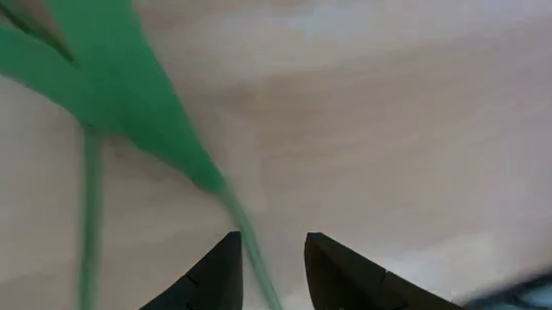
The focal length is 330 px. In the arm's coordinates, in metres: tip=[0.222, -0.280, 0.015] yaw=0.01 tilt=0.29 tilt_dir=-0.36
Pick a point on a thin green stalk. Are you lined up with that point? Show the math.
Thin green stalk: at (254, 263)
Going straight down, the gripper lands at: (251, 207)
Error right in the image: about 0.001 m
Error up in the image: about -0.027 m
Image right, in the arm's axes = (cos(yaw), sin(yaw)) = (cos(0.01), sin(0.01)) = (1.000, 0.010)
Image up, in the arm's axes = (-sin(yaw), cos(yaw)) = (-0.010, 1.000)
Move = error right * image right + error up * image up = 0.001 * (1.000, 0.010) + (-0.027) * (-0.010, 1.000) = (0.001, -0.027) m
Target = tip + move = (0.222, -0.280) + (0.001, -0.027) = (0.223, -0.307) m
Length of the move = sqrt(0.001^2 + (-0.027)^2) = 0.027 m
Lined up (within 0.02 m)? 0.027 >= 0.02, so no
